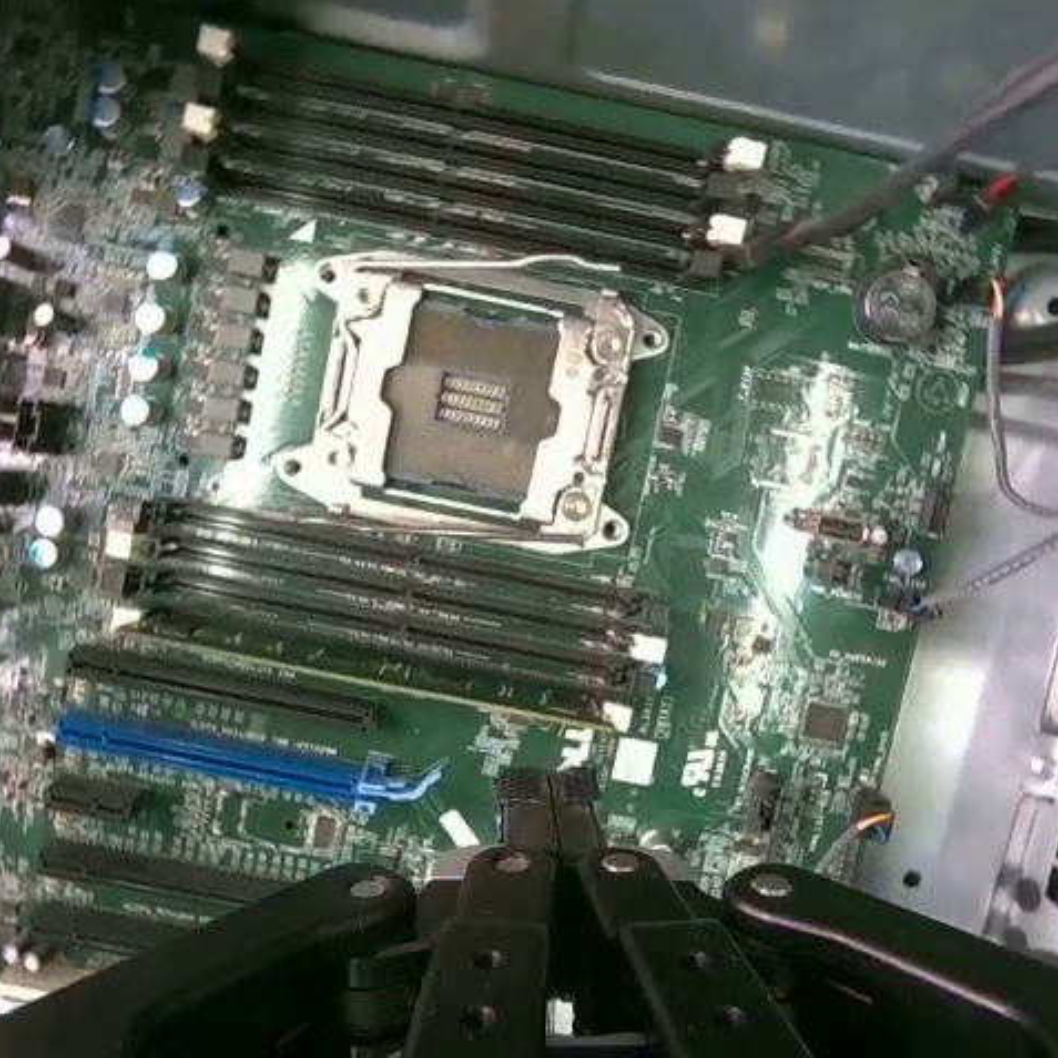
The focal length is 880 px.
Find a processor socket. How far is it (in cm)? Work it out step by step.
Pixel: (462, 404)
Edges: (327, 368), (616, 426)
Apparent size = sqrt((616 - 327)**2 + (426 - 368)**2) = 295 px
True size ~ 8.4 cm
Distance = focal length * true size / apparent size = 880 * 8.4 / 295 = 25.1 cm
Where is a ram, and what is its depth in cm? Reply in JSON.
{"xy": [382, 659], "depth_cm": 25.3}
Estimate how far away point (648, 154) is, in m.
0.243
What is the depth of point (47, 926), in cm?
25.7
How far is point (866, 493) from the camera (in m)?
0.255
